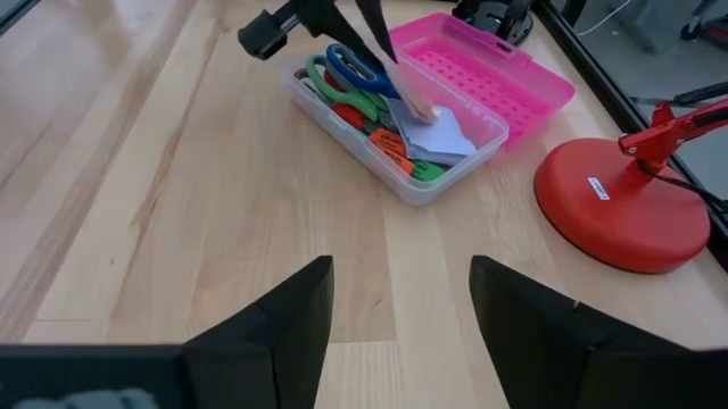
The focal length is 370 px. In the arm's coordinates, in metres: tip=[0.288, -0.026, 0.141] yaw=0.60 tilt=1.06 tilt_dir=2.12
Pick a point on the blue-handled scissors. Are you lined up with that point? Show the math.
Blue-handled scissors: at (367, 78)
Going straight down, the gripper lands at: (360, 395)
Offset right in the picture ≈ 0.000 m
Offset up in the picture ≈ 0.286 m
Picture right, in the arm's axes = (cos(yaw), sin(yaw)) = (cos(0.60), sin(0.60)) = (0.825, 0.565)
Picture up, in the arm's axes = (-sin(yaw), cos(yaw)) = (-0.565, 0.825)
Move = offset right × picture right + offset up × picture up = 0.000 × (0.825, 0.565) + 0.286 × (-0.565, 0.825) = (-0.162, 0.236) m
Target = tip + move = (0.288, -0.026) + (-0.162, 0.236) = (0.126, 0.210) m
Length of the move = √((-0.162)² + 0.236²) = 0.286 m
Lined up (within 0.02 m)? 0.286 ≥ 0.02, so no
